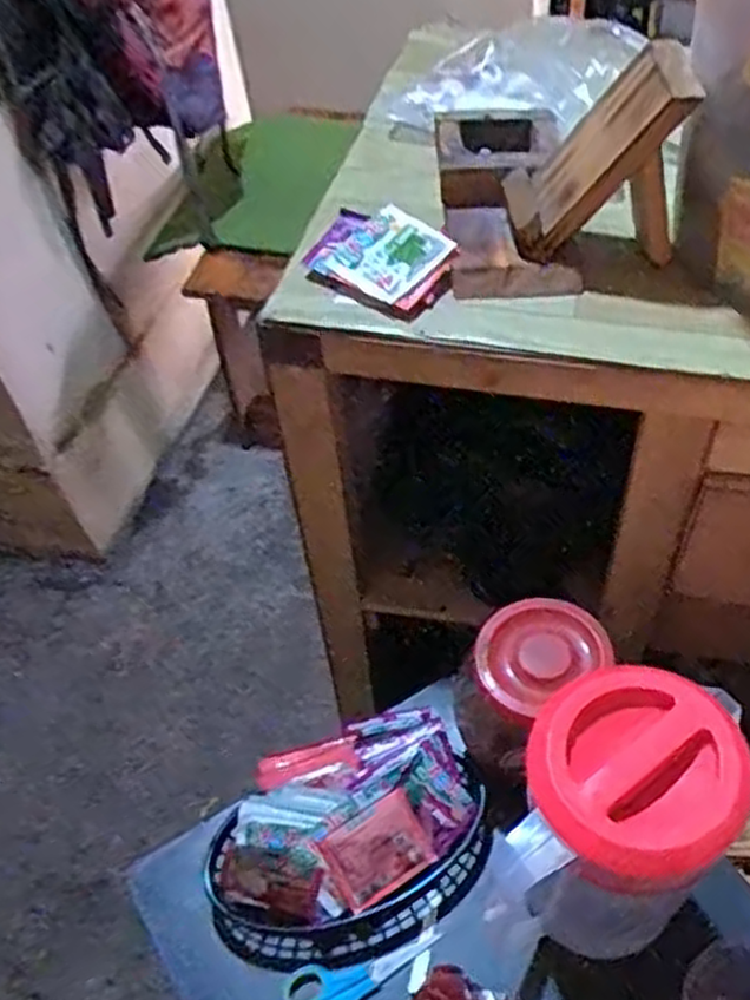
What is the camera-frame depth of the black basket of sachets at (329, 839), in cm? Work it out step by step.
Opposite edges: (210, 844), (489, 844)
Physical span across the view ~ 21.4 cm
Span in the image = 489 - 210 = 279 px
Focal length ~ 860 px
Distance from the camera = focal length * physical span / span in the image = 860 * 21.4 / 279 = 66.0 cm
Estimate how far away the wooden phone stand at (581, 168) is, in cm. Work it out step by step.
Opposite edges: (437, 119), (687, 118)
Physical span across the view ~ 18.6 cm
Span in the image = sqrt((687 - 437)**2 + (119 - 118)**2) = 250 px
Distance from the camera = focal length * physical span / span in the image = 860 * 18.6 / 250 = 64.0 cm
